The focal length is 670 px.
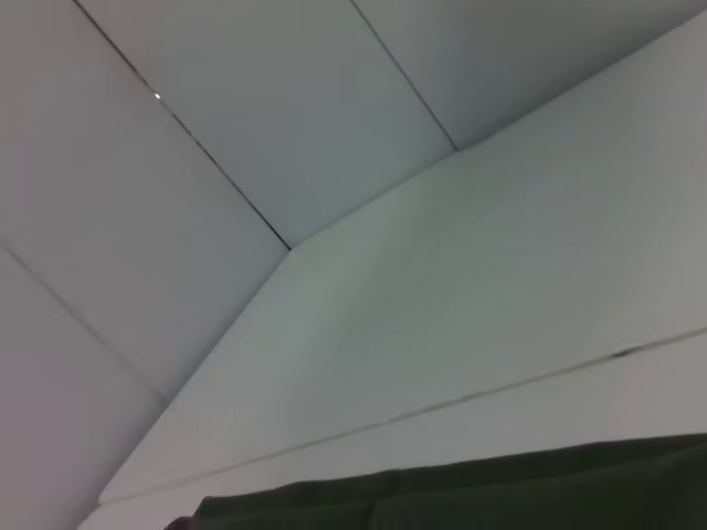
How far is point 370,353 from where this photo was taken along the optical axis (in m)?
0.655

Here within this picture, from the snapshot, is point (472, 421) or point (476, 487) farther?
point (472, 421)

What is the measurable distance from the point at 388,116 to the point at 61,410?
62.5 cm

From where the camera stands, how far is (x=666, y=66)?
733mm

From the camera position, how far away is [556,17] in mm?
847

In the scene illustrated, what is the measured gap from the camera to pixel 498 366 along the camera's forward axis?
0.484m

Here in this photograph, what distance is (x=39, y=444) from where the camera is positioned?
87.3 centimetres

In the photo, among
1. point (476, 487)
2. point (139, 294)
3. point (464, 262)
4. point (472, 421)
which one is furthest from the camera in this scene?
point (139, 294)

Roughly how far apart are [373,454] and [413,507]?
86 millimetres

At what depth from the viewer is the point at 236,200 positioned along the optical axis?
1.230 meters

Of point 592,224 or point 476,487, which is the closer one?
point 476,487

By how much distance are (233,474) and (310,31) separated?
63.9cm

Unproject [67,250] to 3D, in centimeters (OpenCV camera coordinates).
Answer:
(-42.5, -2.4, 98.3)

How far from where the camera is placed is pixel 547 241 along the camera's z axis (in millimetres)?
592

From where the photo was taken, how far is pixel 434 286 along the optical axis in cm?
68.2

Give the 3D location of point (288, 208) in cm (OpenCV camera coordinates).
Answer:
(-13.0, -10.7, 121.8)

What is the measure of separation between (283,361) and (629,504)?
552mm

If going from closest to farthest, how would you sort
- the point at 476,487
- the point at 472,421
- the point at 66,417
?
the point at 476,487, the point at 472,421, the point at 66,417

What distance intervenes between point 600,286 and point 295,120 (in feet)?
2.352

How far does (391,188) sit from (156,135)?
411mm

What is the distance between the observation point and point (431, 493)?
418 millimetres

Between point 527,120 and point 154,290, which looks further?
point 154,290

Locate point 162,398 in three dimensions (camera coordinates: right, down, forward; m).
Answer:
(-0.299, 0.200, 1.022)
